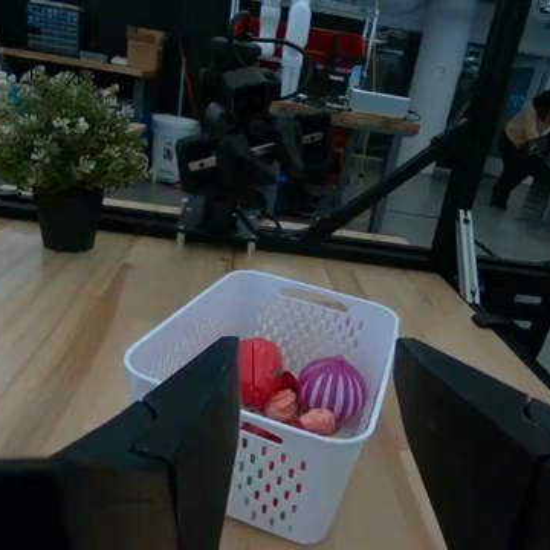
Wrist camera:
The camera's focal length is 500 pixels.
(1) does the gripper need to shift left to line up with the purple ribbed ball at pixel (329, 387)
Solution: No.
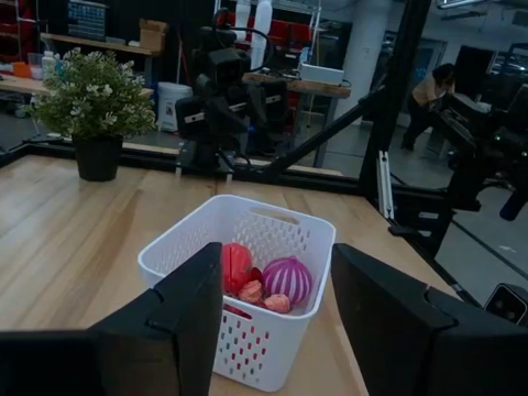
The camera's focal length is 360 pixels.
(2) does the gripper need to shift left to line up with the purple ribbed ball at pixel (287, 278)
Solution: No.
